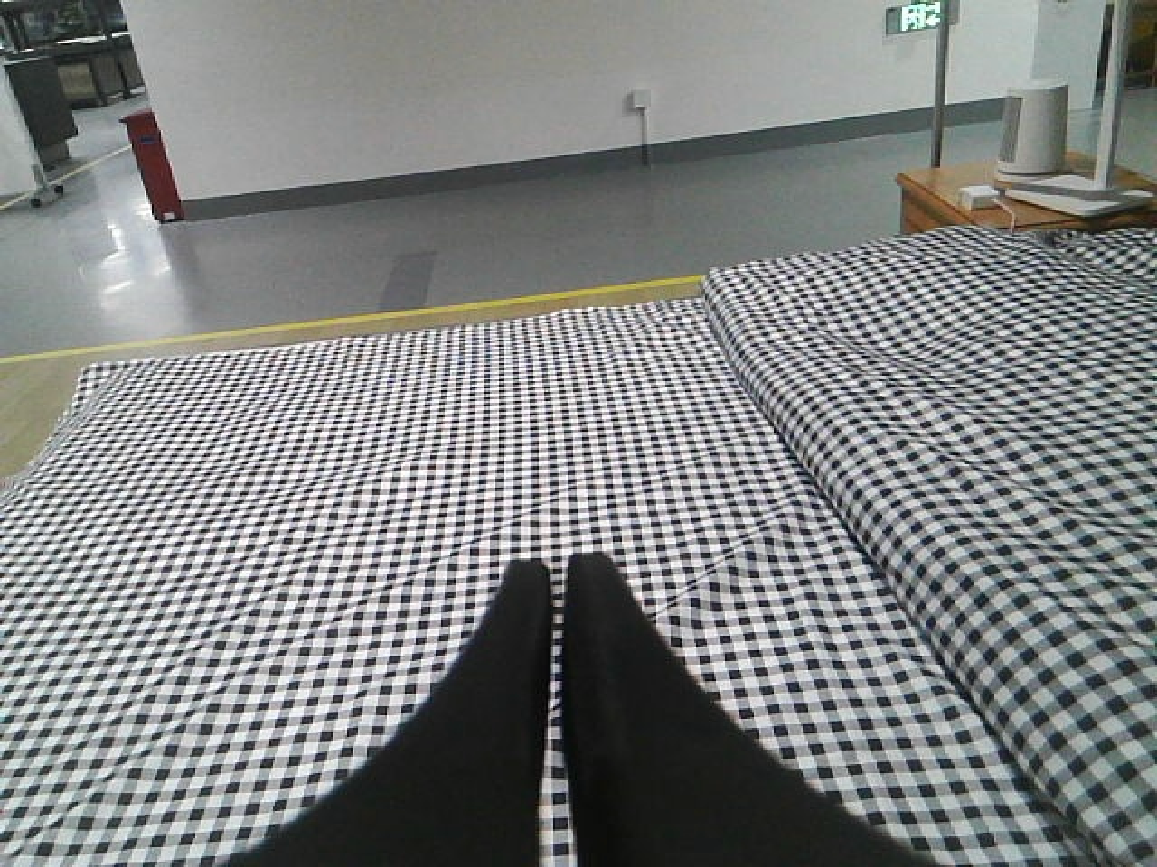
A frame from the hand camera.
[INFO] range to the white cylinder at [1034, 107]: 178.7 centimeters
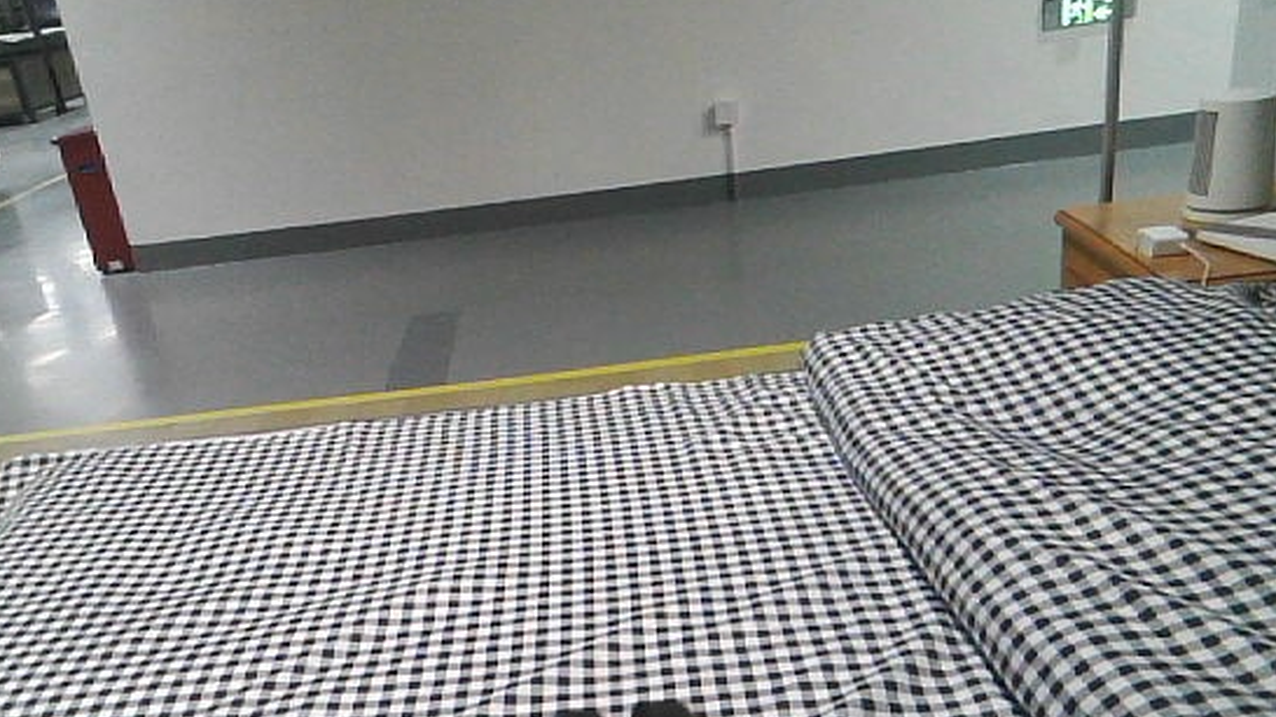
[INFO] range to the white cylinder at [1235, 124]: 178.9 centimeters
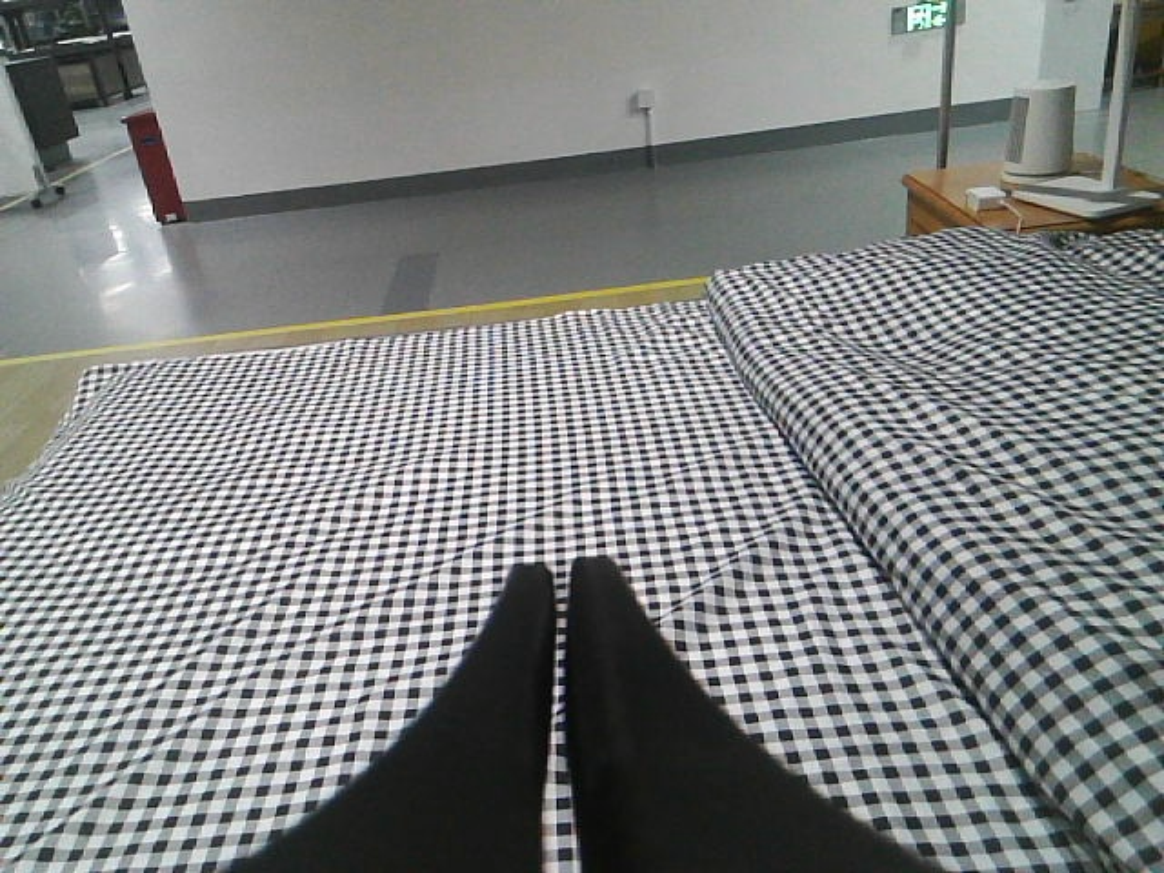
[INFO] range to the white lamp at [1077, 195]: 169.5 centimeters
